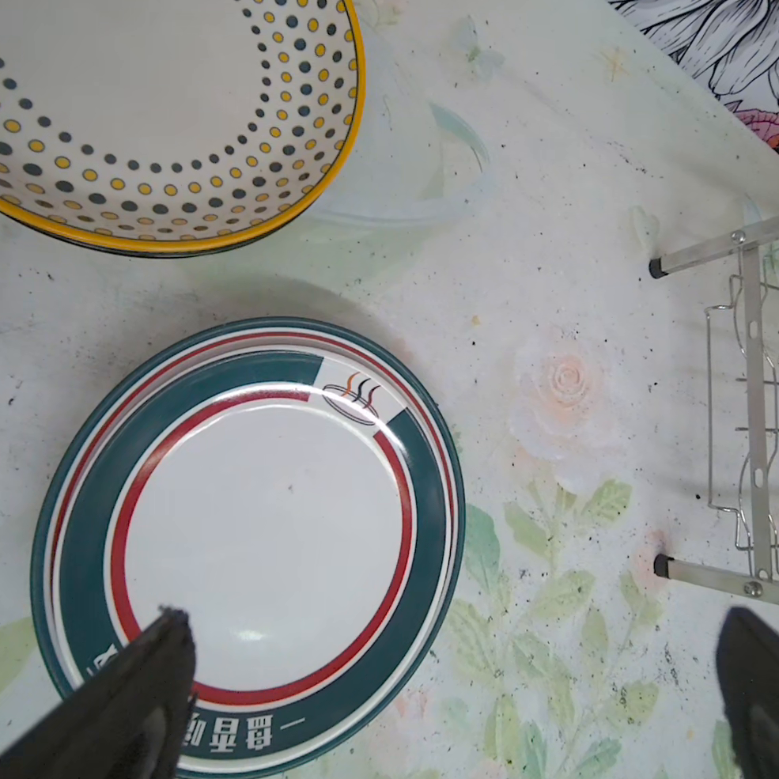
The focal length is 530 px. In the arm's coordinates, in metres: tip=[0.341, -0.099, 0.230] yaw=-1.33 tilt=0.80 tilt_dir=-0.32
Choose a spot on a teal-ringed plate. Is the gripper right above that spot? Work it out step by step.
Teal-ringed plate: pixel (270, 540)
Spot straight below the gripper: (256, 518)
Error right in the image ≈ 0.007 m
Error up in the image ≈ -0.011 m
Image right, in the arm's axes = (cos(yaw), sin(yaw)) = (cos(-1.33), sin(-1.33)) = (0.238, -0.971)
Image up, in the arm's axes = (-sin(yaw), cos(yaw)) = (0.971, 0.238)
Move = error right · image right + error up · image up = 0.007 · (0.238, -0.971) + (-0.011) · (0.971, 0.238) = (-0.009, -0.009) m
New position = tip + move = (0.341, -0.099) + (-0.009, -0.009) = (0.332, -0.108) m
Length of the move = √((-0.009)² + (-0.009)²) = 0.013 m
Lined up (within 0.02 m)? 0.013 < 0.02, so yes
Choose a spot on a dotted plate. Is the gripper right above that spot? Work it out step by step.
Dotted plate: pixel (89, 47)
Spot straight below the gripper: (256, 518)
Error right in the image ≈ -0.090 m
Error up in the image ≈ 0.202 m
Image right, in the arm's axes = (cos(yaw), sin(yaw)) = (cos(-1.33), sin(-1.33)) = (0.238, -0.971)
Image up, in the arm's axes = (-sin(yaw), cos(yaw)) = (0.971, 0.238)
Move = error right · image right + error up · image up = -0.090 · (0.238, -0.971) + 0.202 · (0.971, 0.238) = (0.175, 0.135) m
New position = tip + move = (0.341, -0.099) + (0.175, 0.135) = (0.516, 0.036) m
Length of the move = √(0.175² + 0.135²) = 0.221 m
Lined up (within 0.02 m)? 0.221 ≥ 0.02, so no
